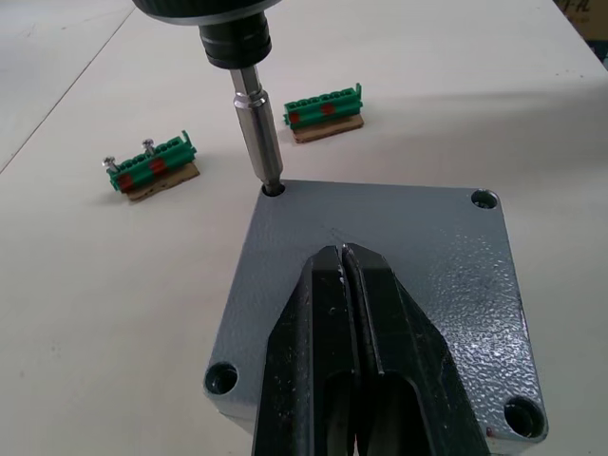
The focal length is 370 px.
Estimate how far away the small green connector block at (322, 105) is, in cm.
21.3
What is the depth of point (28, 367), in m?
0.153
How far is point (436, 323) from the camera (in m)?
0.091
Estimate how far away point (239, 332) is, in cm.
9.2
